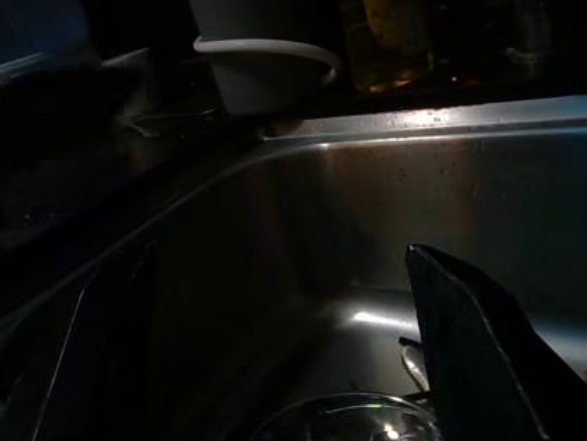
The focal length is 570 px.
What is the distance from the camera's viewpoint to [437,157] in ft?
1.51

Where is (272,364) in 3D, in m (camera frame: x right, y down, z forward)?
(-0.020, 0.128, 0.529)

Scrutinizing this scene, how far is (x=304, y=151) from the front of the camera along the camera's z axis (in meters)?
0.52

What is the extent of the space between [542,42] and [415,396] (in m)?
0.29

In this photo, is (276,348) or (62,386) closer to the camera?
(62,386)

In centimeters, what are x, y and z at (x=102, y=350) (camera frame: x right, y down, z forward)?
(-2.5, 1.7, 7.4)

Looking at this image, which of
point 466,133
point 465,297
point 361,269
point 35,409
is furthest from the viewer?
point 361,269

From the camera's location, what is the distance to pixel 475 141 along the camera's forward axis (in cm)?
44.0

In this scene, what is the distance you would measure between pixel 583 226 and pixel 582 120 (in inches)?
3.01

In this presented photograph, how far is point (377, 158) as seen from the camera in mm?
489

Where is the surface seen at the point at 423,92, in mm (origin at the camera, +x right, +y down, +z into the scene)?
(109, -110, 493)

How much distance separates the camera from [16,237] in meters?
0.39

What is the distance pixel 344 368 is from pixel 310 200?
5.94 inches

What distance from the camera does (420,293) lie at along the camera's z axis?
0.11 m

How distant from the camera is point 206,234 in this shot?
49.0cm

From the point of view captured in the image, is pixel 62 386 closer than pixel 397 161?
Yes

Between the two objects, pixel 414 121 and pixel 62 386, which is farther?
pixel 414 121

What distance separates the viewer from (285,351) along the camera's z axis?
0.54m

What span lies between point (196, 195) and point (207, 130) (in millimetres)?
85

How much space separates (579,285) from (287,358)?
0.24 metres

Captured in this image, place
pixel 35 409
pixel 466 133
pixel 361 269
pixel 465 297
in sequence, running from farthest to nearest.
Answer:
pixel 361 269, pixel 466 133, pixel 465 297, pixel 35 409

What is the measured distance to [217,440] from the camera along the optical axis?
468 mm

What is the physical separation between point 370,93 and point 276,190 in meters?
0.12
